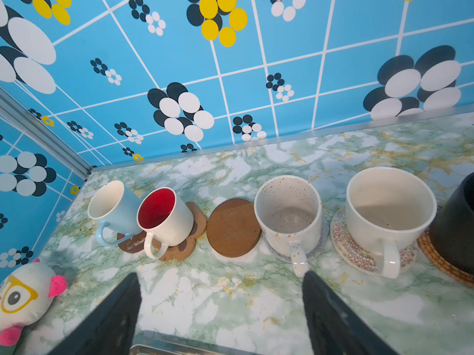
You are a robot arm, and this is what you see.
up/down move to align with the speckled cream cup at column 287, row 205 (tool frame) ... 0.14 m down
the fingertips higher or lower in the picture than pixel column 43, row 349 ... higher
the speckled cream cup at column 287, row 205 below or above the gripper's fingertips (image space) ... above
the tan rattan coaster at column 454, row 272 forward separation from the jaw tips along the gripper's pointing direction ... 0.12 m
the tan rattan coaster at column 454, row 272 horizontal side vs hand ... right
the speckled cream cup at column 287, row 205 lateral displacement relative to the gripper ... 0.13 m right
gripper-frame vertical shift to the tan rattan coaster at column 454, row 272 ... 0.14 m down
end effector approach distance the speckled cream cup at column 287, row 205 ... 0.24 m
